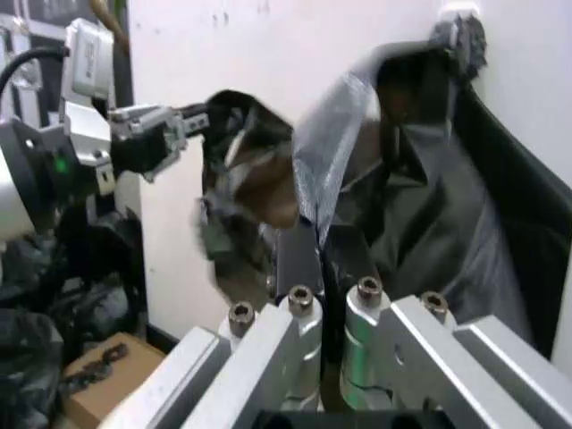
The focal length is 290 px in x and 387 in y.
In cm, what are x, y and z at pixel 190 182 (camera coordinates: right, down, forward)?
(-22.9, -6.7, 72.4)

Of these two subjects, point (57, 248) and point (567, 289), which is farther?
point (57, 248)

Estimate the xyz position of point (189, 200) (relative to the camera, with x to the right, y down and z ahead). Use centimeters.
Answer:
(-23.4, -3.4, 73.4)

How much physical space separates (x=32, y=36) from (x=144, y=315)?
2.517 feet

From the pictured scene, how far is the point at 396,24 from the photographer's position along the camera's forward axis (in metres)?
0.450

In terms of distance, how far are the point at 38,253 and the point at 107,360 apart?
388 millimetres

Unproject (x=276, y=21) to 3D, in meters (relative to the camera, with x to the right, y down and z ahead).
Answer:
(-0.011, -0.281, 0.550)

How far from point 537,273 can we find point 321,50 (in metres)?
0.406

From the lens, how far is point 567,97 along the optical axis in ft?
1.188

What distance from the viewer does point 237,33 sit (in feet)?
1.957

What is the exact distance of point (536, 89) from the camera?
376 millimetres

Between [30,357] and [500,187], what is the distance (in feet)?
3.259

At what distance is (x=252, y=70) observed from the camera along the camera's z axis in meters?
0.590

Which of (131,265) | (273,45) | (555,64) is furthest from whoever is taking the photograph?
(131,265)

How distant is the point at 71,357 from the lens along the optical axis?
0.756 m

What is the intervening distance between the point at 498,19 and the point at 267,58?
1.219 ft

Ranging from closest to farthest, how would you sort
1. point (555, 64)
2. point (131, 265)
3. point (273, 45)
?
point (555, 64) < point (273, 45) < point (131, 265)

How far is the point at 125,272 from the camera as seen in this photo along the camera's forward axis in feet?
3.019

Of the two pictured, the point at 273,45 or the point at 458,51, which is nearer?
the point at 458,51

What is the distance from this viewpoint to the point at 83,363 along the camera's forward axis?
731 mm

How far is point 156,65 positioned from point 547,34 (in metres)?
0.754

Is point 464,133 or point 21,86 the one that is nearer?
point 464,133

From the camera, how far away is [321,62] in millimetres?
517
